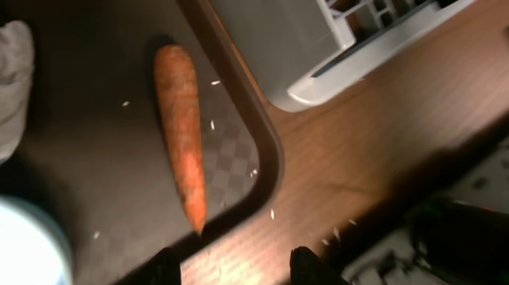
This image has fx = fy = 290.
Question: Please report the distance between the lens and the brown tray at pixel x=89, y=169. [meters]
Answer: approx. 0.198 meters

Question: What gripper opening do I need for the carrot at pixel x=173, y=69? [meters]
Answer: approx. 0.023 meters

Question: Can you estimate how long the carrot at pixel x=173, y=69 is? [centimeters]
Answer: approx. 12.8 centimeters

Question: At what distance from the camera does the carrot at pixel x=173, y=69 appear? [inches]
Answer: approx. 7.2 inches

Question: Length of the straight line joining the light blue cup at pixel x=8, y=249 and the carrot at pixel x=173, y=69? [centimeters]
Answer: approx. 15.8 centimeters

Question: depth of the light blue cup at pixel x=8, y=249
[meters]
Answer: approx. 0.186 meters

